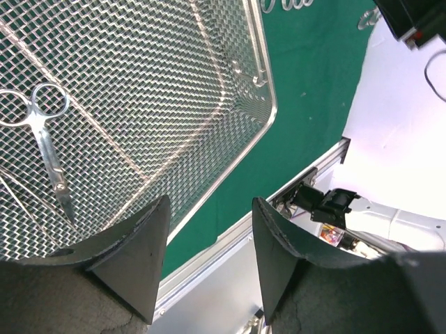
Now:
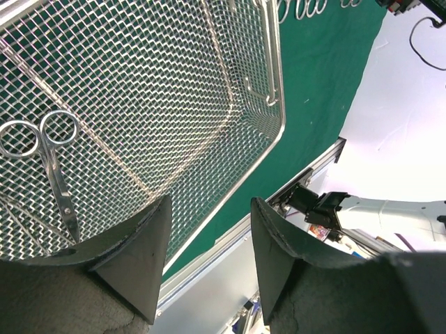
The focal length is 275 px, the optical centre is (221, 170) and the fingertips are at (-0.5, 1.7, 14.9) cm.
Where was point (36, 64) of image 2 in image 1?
[25, 36]
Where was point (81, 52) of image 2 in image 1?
[67, 28]
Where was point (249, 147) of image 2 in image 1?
[243, 132]
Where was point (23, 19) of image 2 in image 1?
out of view
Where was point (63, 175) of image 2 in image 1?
[56, 150]
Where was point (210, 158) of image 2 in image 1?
[204, 145]
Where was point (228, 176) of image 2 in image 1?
[222, 160]
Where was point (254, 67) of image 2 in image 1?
[240, 50]
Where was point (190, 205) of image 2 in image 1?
[185, 189]
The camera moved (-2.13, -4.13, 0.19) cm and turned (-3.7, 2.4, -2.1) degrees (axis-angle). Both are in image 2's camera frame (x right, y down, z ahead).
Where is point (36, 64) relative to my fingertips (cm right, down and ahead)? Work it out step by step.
Match in image 1: (25, 36)
Lens distortion: small
Corrected for the turn = (25, 36) rotated by (3.7, -2.4, 2.1) degrees = (5, 1)
Parallax in y = 1 − 64 = -63 px
Pixels from centre = 1 − 170 = -169 px
Depth = (focal length × move down − pixels from centre × move ahead) / parallax = (275 × (-4.13) − (-169) × 0.19) / (-63) = (-1135.75 − (-32.11)) / (-63) = -1103.64 / (-63) = 17.5 cm
Right of the camera ≈ -11.9 cm
Down from the camera ≈ -6.9 cm
Offset = (right, down, depth) − fingertips = (-11.9, -6.9, 17.5) − (-0.5, 1.7, 14.9) = (-11.4, -8.6, 2.6) cm
Would the fingertips close on that exact spot? no
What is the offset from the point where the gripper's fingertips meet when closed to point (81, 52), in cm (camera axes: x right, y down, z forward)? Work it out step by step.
Match in image 1: (67, 28)
Lens distortion: small
Corrected for the turn = (67, 28) rotated by (3.7, -2.4, 2.1) degrees = (51, -6)
Parallax in y = -6 − 52 = -58 px
Pixels from centre = -6 − 170 = -176 px
Depth = (focal length × move down − pixels from centre × move ahead) / parallax = (275 × (-4.13) − (-176) × 0.19) / (-58) = (-1135.75 − (-33.44)) / (-58) = -1102.31 / (-58) = 19.0 cm
Right of the camera ≈ -9.8 cm
Down from the camera ≈ -8.3 cm
Offset = (right, down, depth) − fingertips = (-9.8, -8.3, 19.0) − (-0.5, 1.7, 14.9) = (-9.3, -10.0, 4.1) cm
Would the fingertips close on that exact spot? no
